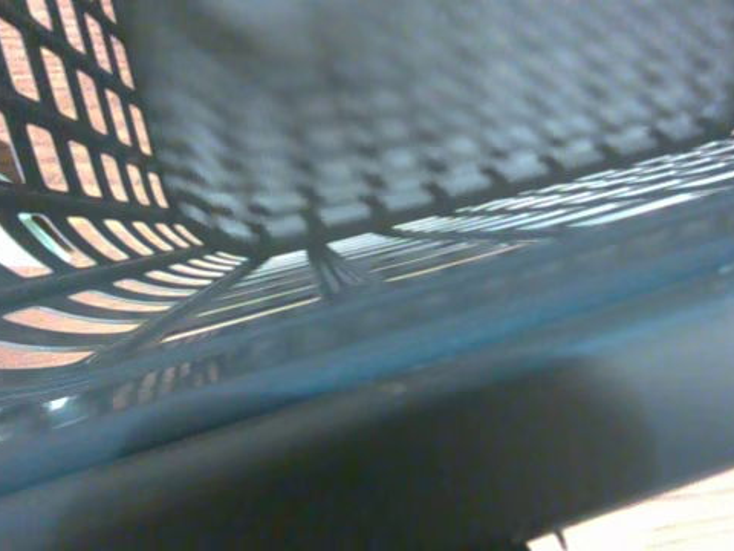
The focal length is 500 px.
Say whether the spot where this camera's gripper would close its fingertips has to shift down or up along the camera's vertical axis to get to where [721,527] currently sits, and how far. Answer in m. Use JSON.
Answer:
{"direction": "down", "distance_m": 0.142}

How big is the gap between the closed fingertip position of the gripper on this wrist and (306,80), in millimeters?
238

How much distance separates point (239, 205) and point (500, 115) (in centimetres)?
16.2

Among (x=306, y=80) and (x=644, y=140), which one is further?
(x=644, y=140)

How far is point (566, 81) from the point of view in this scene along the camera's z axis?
0.298 metres

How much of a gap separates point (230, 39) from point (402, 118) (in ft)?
0.349

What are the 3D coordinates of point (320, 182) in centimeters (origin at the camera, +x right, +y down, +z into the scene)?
(-2.7, -5.3, 28.4)

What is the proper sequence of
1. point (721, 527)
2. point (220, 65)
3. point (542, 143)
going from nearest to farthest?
1. point (220, 65)
2. point (542, 143)
3. point (721, 527)

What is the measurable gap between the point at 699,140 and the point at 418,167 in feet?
0.591

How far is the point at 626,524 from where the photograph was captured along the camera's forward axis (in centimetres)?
33.7

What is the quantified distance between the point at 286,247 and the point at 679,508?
0.321 metres

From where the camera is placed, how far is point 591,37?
0.984 feet

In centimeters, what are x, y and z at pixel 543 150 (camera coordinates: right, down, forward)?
(10.5, -7.4, 29.7)

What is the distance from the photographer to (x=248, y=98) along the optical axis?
0.913 feet

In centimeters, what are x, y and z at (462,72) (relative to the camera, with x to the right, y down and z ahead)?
(5.6, -11.9, 29.2)

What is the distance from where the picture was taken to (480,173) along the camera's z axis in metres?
0.293

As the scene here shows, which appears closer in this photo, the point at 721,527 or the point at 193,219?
the point at 193,219

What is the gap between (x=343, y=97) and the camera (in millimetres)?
284

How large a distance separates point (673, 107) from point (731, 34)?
0.198 ft

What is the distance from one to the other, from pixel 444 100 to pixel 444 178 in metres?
0.046

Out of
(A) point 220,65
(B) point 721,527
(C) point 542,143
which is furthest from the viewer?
(B) point 721,527

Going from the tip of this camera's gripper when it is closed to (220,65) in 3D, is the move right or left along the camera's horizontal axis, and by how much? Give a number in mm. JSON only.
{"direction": "left", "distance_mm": 80}

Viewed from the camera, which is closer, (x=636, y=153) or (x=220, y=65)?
(x=220, y=65)

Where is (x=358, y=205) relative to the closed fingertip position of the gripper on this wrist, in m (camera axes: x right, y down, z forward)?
(-0.003, -0.074, 0.191)

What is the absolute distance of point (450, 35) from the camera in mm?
291

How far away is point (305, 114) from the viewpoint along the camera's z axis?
28.2 centimetres

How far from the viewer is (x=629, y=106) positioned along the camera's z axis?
0.994 ft
